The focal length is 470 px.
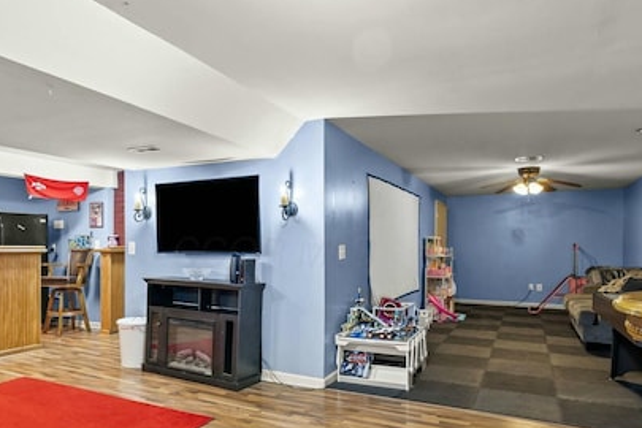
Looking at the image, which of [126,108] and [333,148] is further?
[333,148]

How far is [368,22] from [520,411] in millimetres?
2855

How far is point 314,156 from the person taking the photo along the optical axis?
4066mm

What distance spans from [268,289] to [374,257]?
4.70ft

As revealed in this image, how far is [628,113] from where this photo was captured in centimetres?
401

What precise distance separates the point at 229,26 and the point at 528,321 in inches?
270

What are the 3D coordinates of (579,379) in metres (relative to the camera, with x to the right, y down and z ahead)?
(2.26, 1.48, 4.34)

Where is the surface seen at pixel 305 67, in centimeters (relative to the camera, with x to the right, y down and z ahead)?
(-11, -85, 285)

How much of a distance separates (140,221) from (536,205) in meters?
7.21

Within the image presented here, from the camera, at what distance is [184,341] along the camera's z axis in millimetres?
4157

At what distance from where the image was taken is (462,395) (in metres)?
3.79

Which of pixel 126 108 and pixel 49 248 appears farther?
pixel 49 248

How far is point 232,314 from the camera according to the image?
3.95m

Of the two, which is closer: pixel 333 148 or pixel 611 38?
pixel 611 38

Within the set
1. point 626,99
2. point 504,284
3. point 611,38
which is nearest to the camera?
point 611,38

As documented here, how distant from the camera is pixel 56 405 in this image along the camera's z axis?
10.6ft

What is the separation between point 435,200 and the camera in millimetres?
8512

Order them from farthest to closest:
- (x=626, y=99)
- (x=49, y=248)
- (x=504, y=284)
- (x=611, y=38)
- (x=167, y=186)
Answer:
(x=504, y=284) > (x=49, y=248) > (x=167, y=186) > (x=626, y=99) > (x=611, y=38)

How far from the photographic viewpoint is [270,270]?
13.8 feet

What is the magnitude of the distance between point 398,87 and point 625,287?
11.4ft

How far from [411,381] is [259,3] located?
3244 millimetres

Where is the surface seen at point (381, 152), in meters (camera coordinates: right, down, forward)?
(0.64, -0.66, 5.40)

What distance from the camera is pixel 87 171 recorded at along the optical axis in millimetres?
6375
